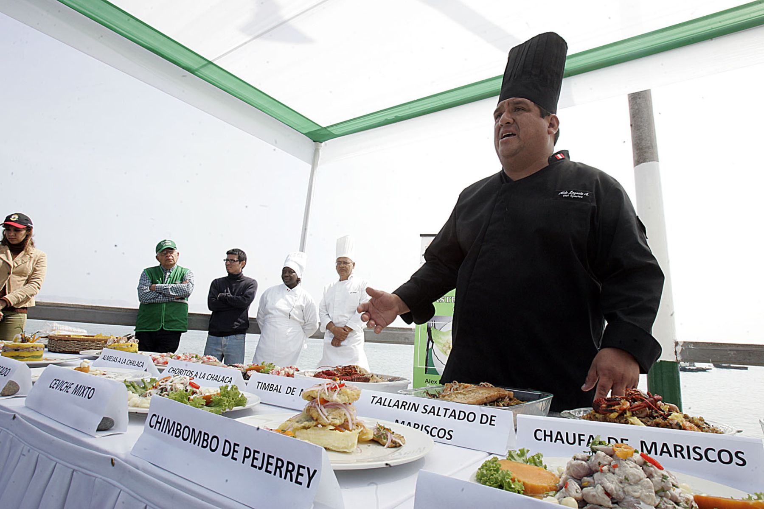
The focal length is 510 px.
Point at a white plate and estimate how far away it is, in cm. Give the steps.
Pixel: (681, 477)
Endpoints: (481, 463), (745, 493)
Size in pixels = sqrt((745 - 481)^2 + (493 - 463)^2) = 266 px
Actual size ≈ 30.1 cm
Distance from the camera = focal length * actual size / size in pixels = 510 * 30.1 / 266 = 57.7 cm
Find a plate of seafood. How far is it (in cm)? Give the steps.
Pixel: (347, 430)
Endpoints: (237, 420), (428, 451)
Size in pixels = sqrt((428 - 237)^2 + (451 - 420)^2) = 193 px
Actual size ≈ 28.0 cm
Distance from the camera = focal length * actual size / size in pixels = 510 * 28.0 / 193 = 74.0 cm
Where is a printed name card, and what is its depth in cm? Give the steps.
Pixel: (444, 420)
Endpoints: (355, 402), (514, 436)
Size in pixels = sqrt((514 - 355)^2 + (436 - 402)^2) = 163 px
Actual size ≈ 26.7 cm
Distance from the camera = focal length * actual size / size in pixels = 510 * 26.7 / 163 = 83.5 cm
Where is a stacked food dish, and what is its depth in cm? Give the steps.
Pixel: (644, 413)
Endpoints: (565, 413), (722, 431)
Size in pixels = sqrt((722 - 565)^2 + (431 - 413)^2) = 158 px
Actual size ≈ 25.5 cm
Distance from the camera = focal length * actual size / size in pixels = 510 * 25.5 / 158 = 82.3 cm
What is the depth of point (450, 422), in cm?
83.6
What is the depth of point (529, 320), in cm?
113.2
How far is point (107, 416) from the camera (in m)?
0.784
